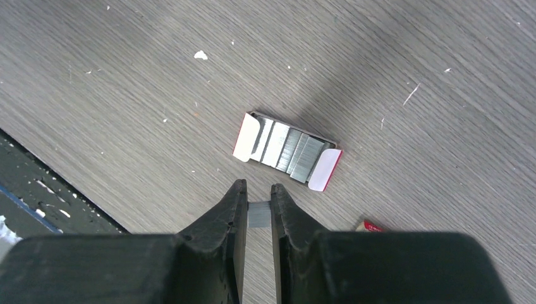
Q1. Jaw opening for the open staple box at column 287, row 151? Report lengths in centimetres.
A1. It measures about 3.5cm.

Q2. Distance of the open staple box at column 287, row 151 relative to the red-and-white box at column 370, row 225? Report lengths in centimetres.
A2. Best guess: 9.0cm.

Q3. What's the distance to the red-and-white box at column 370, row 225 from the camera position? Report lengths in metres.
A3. Somewhere near 0.217m.

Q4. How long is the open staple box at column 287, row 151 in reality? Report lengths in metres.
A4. 0.075m or so.

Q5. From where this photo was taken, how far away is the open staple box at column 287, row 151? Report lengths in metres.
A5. I'd say 0.203m.

